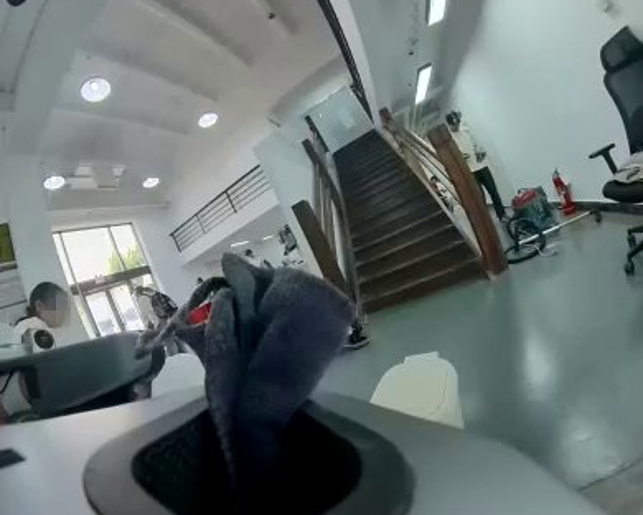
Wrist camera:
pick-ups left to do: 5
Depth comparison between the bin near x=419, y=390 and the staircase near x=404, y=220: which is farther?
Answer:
The staircase.
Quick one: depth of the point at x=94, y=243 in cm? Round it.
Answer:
558cm.
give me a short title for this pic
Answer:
bright open hall with wooden stairs
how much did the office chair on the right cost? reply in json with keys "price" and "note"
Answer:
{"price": null, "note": "can't tell the price from a photo"}
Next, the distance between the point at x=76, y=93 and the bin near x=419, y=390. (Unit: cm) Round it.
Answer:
681cm.
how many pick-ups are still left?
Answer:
5 pick-ups
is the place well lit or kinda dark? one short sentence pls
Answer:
it's well lit, with daylight from the windows and ceiling lights on.
